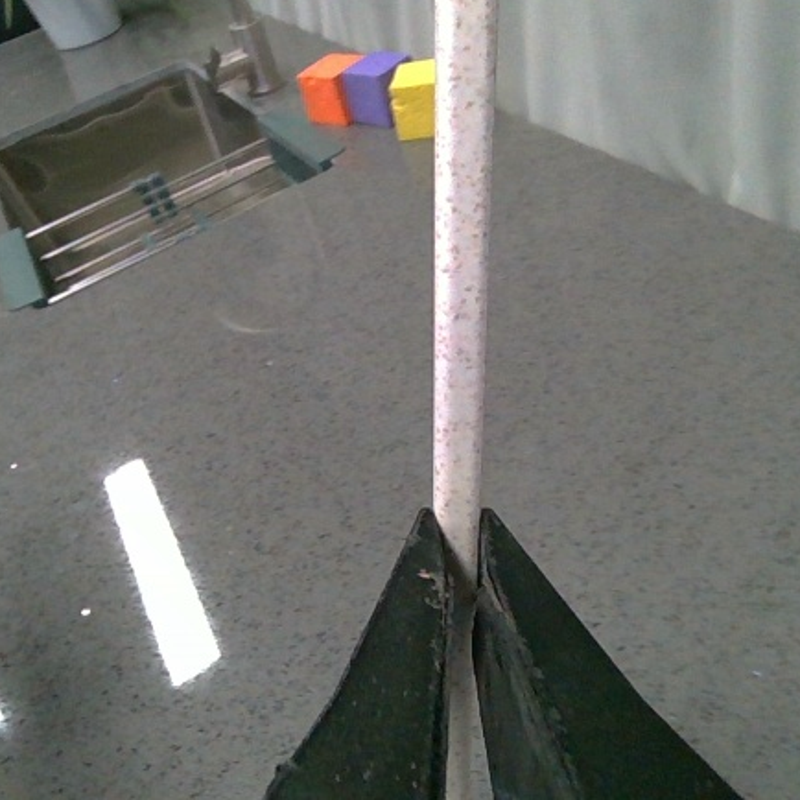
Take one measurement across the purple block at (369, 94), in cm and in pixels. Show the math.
Physical size ≈ 8.0 cm
Edges: (362, 122), (380, 52)
Size in pixels = √((380 - 362)² + (122 - 52)²) = 72 px
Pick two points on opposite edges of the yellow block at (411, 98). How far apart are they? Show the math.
Physical size ≈ 8.5 cm
Edges: (411, 61), (411, 139)
Size in pixels = 139 - 61 = 78 px
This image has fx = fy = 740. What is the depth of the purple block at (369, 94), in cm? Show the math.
Depth = focal length × physical size / size in pixels = 740 × 8.0 / 72 = 82.2 cm
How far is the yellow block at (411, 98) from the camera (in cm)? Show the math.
Depth = focal length × physical size / size in pixels = 740 × 8.5 / 78 = 80.6 cm
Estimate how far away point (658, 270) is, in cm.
54.1
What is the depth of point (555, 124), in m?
0.735
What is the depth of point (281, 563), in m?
0.428
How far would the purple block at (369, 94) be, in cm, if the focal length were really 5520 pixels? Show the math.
Depth = focal length × physical size / size in pixels = 5520 × 8.0 / 72 = 613.3 cm
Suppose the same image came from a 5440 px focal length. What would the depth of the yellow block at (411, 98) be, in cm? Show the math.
Depth = focal length × physical size / size in pixels = 5440 × 8.5 / 78 = 592.8 cm
